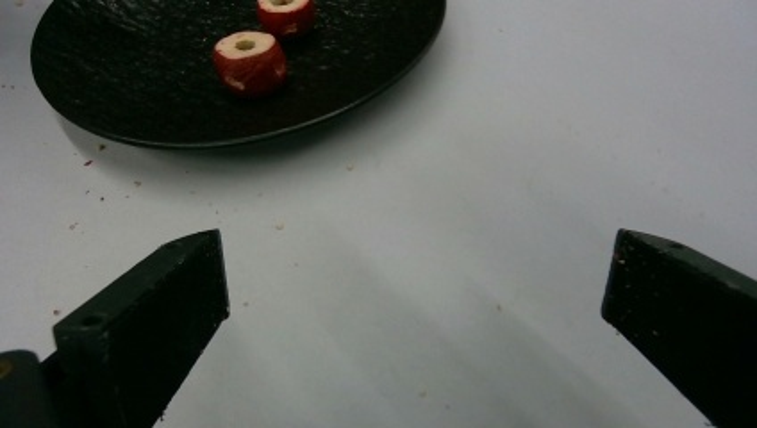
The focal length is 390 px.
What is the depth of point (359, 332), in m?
0.130
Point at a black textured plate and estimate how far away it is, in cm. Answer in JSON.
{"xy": [127, 79], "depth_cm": 18.5}
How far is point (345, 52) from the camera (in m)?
0.192
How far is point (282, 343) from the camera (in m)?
0.129
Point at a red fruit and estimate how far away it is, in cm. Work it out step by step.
Pixel: (249, 54)
Endpoints: (215, 64), (284, 64)
Apparent size = 284 − 215 = 69 px
Physical size ≈ 2.9 cm
Depth = focal length × physical size ÷ apparent size = 390 × 2.9 ÷ 69 = 16.4 cm
